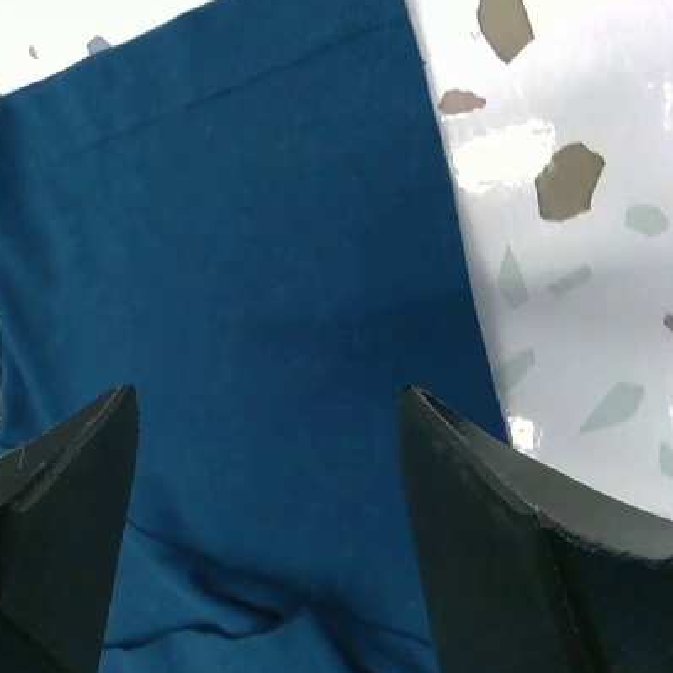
Is the blue cloth located at 224,248 sitting left or right of the fingertips?
Pretty sure it's left.
how much further forward from the gripper tips to the blue cloth located at 224,248
It's 6.7 cm.
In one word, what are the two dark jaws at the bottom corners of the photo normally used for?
Gripping
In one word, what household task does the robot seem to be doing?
Folding
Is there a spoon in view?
No, there isn't.
